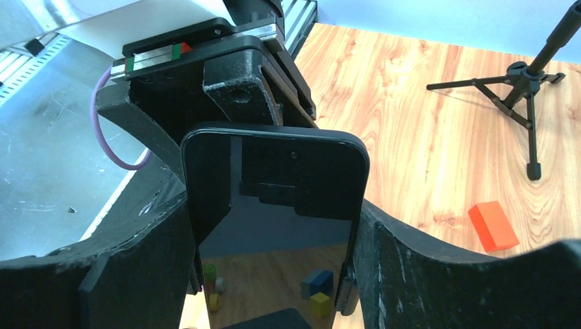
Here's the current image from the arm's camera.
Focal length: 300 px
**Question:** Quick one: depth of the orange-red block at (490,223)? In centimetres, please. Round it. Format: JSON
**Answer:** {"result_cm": 32}

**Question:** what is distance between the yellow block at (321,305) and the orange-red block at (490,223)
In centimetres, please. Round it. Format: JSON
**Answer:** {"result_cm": 27}

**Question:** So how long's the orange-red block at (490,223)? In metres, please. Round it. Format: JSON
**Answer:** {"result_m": 0.05}

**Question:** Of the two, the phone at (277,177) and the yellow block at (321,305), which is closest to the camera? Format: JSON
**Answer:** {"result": "phone"}

